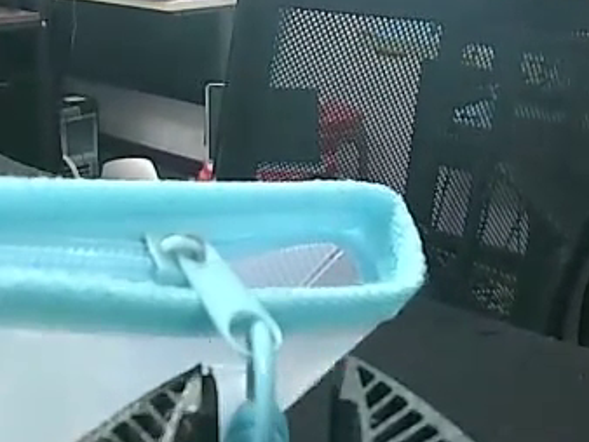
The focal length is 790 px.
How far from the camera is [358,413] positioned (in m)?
0.113

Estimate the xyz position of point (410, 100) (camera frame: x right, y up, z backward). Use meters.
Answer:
(0.098, 0.102, -0.671)

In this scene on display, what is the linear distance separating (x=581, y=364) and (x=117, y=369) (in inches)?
13.10

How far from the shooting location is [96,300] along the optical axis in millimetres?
137

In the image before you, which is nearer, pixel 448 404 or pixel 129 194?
pixel 129 194

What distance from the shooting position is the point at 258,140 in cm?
71.0

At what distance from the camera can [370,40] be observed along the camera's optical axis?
2.172 feet

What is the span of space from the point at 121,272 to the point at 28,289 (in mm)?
17

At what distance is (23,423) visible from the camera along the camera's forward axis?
14.6 cm

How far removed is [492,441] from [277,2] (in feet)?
1.419

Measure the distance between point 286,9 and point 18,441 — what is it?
0.567 m

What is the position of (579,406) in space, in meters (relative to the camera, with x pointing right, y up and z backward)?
(0.139, -0.091, -0.385)

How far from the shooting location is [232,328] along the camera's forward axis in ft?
0.431

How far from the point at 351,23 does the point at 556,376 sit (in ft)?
1.191

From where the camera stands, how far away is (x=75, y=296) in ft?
0.451

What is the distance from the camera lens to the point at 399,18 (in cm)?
64.8

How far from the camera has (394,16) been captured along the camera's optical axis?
0.649 metres

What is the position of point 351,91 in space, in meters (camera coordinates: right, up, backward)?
(0.048, 0.111, -0.682)

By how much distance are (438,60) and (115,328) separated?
0.556 meters
